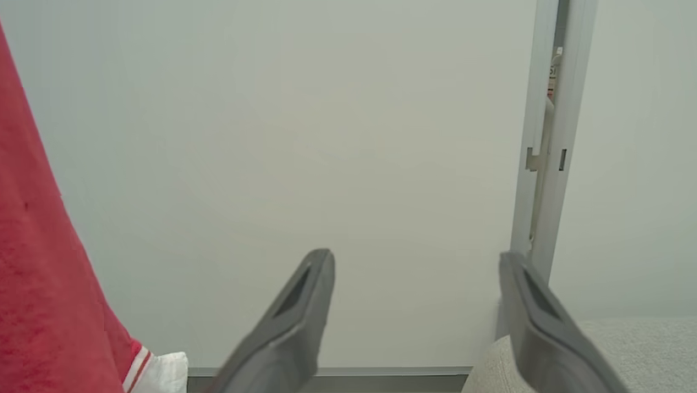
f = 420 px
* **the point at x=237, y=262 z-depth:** 0.704 metres
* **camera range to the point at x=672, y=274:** 0.625 metres
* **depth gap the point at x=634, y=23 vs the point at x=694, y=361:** 0.213 metres
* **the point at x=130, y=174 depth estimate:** 0.674 metres
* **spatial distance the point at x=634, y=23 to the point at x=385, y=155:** 0.393 metres
